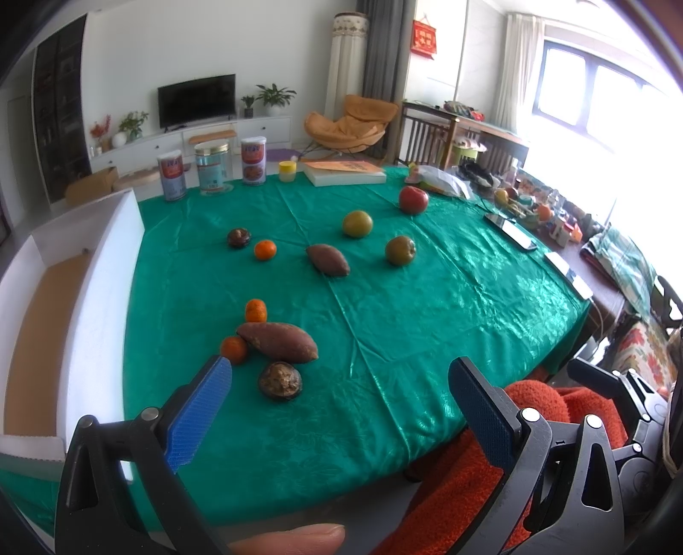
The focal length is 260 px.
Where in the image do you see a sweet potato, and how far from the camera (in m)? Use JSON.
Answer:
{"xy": [278, 342], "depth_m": 0.258}

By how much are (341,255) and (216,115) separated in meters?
2.915

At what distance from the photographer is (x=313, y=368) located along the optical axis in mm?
275

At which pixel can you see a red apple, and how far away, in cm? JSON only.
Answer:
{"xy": [413, 200], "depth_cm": 54.4}

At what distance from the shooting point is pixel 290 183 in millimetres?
648

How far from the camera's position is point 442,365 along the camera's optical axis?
0.288m

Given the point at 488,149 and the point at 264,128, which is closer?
the point at 264,128

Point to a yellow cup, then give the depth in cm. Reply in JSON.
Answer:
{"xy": [287, 171], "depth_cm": 64.0}

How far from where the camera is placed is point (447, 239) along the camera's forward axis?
50.7cm

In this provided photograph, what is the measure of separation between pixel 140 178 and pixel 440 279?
2792mm

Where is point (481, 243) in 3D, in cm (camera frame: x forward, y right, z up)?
(51.3, 31.4, 8.5)

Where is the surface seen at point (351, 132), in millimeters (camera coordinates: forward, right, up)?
(2019, 116, 1293)

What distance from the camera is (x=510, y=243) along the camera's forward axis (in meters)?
0.539

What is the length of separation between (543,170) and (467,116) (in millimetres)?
1258

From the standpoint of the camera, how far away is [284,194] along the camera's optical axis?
1.957 feet

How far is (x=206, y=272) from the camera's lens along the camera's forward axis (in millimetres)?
373

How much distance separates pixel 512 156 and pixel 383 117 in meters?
1.746

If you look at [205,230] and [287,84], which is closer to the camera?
[205,230]

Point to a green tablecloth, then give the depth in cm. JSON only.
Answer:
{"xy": [427, 308], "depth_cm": 35.9}

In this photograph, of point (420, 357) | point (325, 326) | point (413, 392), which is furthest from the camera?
point (325, 326)

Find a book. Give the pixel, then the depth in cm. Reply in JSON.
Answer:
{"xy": [348, 172], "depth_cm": 67.0}

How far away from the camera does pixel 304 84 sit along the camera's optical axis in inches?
93.65

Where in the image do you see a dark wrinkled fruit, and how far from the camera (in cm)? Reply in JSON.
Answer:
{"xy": [281, 380], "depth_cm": 23.2}
